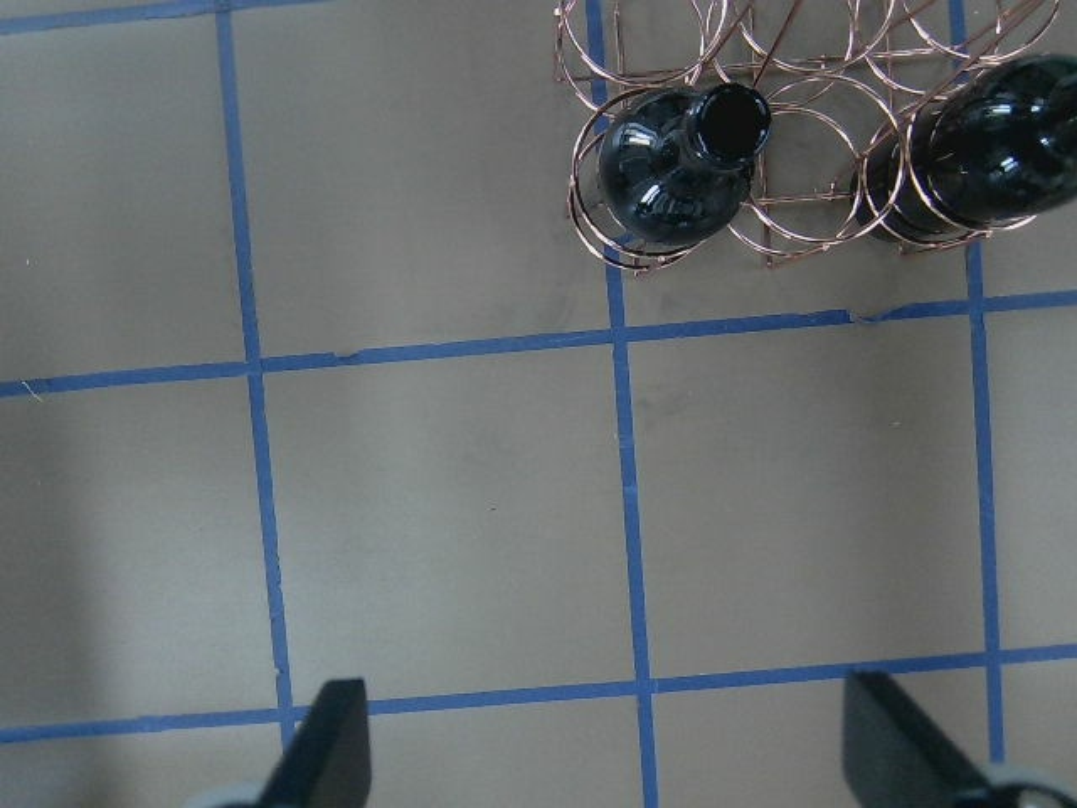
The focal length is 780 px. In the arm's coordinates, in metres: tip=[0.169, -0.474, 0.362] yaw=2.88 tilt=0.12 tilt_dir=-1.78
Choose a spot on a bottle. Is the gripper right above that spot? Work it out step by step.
Bottle: at (667, 130)
Going straight down, the gripper lands at: (566, 496)
Error right in the image ≈ 0.042 m
Error up in the image ≈ 0.175 m
Image right, in the arm's axes = (cos(yaw), sin(yaw)) = (cos(2.88), sin(2.88)) = (-0.966, 0.259)
Image up, in the arm's axes = (-sin(yaw), cos(yaw)) = (-0.259, -0.966)
Move = error right × image right + error up × image up = 0.042 × (-0.966, 0.259) + 0.175 × (-0.259, -0.966) = (-0.086, -0.158) m
New position = tip + move = (0.169, -0.474) + (-0.086, -0.158) = (0.083, -0.632) m
Distance to move = √((-0.086)² + (-0.158)²) = 0.180 m
Lined up (within 0.02 m)? 0.180 ≥ 0.02, so no
